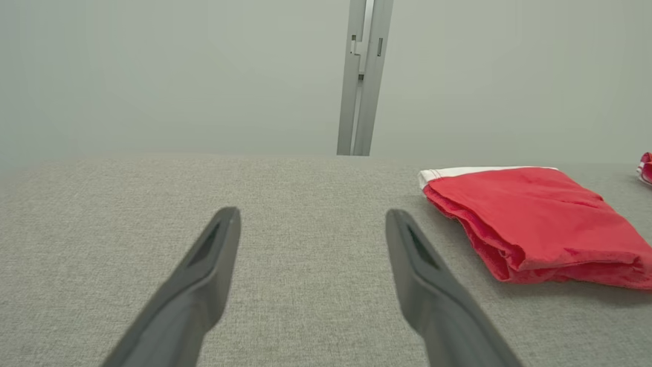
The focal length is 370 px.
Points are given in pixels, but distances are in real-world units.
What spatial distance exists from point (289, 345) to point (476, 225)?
0.575 feet

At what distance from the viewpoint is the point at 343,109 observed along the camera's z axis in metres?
0.822

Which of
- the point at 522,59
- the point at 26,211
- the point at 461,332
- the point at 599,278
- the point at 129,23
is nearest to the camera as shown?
the point at 461,332

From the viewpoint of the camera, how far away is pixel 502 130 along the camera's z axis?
0.880 m

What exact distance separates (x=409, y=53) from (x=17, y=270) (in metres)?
0.742

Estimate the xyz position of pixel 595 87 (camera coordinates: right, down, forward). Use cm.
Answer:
(61.5, -21.9, 86.0)

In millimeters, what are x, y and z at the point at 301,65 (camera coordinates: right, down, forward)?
(-52, -247, 767)

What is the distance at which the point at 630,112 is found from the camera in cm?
90.0

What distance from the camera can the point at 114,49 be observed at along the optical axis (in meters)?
0.702

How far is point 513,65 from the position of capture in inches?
31.99

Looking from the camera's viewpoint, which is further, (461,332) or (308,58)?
(308,58)

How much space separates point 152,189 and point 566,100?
0.908 m

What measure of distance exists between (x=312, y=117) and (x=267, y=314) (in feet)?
2.041

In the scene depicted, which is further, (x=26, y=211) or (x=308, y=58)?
(x=308, y=58)

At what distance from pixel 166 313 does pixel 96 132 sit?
864 millimetres

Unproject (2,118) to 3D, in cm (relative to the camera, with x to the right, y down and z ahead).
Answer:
(-70.2, -14.3, 72.8)

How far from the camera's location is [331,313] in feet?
0.829

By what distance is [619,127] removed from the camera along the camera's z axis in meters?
0.915

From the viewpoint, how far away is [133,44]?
704 mm

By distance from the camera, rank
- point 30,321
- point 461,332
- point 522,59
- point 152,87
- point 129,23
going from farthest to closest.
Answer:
1. point 522,59
2. point 152,87
3. point 129,23
4. point 30,321
5. point 461,332

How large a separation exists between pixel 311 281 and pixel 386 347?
0.074 metres

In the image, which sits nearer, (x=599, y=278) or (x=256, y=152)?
(x=599, y=278)

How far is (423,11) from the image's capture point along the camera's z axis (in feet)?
2.431
